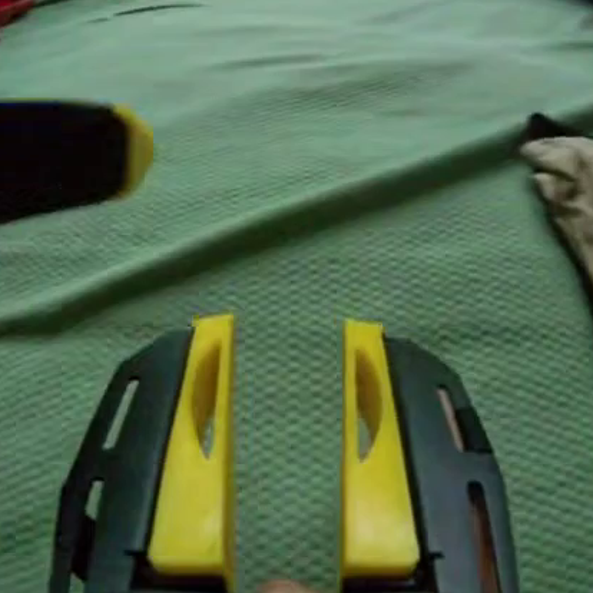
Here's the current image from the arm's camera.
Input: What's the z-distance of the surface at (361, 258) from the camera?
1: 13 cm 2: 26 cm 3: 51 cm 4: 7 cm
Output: 2
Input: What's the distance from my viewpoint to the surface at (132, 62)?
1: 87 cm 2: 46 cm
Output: 2
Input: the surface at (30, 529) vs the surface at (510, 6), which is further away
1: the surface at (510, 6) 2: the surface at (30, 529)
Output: 1
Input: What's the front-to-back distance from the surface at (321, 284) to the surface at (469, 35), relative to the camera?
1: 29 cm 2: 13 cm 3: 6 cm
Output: 1
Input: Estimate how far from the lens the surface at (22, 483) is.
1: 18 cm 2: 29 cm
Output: 1
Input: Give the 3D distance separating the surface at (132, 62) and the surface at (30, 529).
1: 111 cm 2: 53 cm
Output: 2
